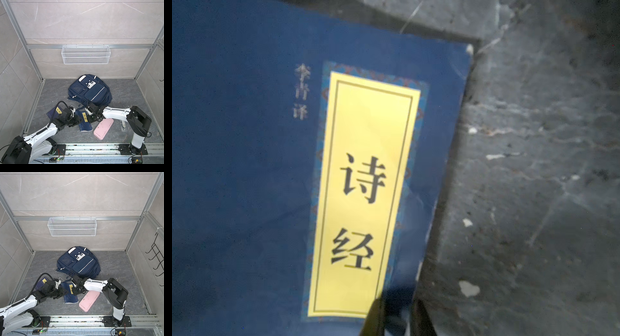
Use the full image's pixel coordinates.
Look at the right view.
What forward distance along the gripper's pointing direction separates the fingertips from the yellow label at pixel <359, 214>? The yellow label at pixel <359, 214>: 0.7 centimeters.
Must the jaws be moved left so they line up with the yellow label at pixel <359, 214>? yes
